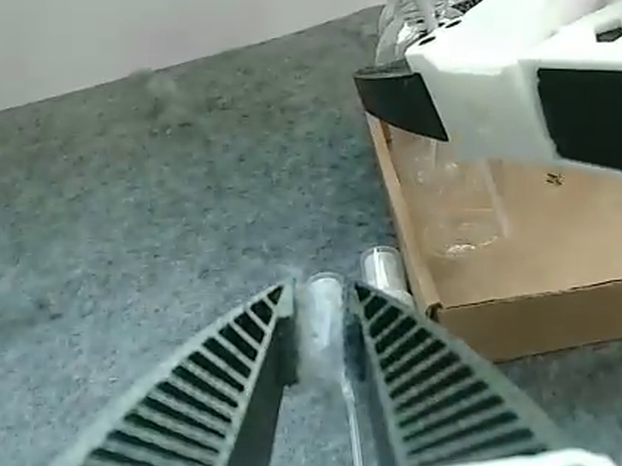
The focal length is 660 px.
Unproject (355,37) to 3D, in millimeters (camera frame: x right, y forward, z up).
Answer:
(30, 445, 134)

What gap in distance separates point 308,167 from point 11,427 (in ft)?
0.602

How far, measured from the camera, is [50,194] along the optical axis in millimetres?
379

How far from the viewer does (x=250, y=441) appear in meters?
0.101

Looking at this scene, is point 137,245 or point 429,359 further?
point 137,245

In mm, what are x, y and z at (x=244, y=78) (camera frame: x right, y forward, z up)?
(-44, 431, 102)

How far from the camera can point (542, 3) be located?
0.538 ft

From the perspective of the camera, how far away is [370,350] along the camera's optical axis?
112 millimetres

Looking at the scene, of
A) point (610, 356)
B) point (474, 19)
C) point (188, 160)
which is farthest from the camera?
point (188, 160)

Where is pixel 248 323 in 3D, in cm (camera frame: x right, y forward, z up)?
(-1.1, 12.3, -1.7)

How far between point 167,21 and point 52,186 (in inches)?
5.48

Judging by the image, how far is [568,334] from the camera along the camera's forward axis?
24.7 cm

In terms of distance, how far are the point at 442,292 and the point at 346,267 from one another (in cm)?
4.6

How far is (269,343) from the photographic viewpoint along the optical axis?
0.383ft

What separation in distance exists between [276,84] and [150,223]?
0.432 feet

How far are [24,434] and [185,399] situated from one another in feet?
0.674

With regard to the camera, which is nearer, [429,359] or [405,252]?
[429,359]

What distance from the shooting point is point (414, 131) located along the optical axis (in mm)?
213

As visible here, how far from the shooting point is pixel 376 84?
21.7 centimetres

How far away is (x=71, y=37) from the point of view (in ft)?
1.428

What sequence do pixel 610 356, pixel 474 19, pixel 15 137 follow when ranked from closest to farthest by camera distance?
pixel 474 19, pixel 610 356, pixel 15 137

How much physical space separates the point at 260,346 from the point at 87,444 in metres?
0.034

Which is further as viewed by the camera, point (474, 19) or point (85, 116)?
point (85, 116)
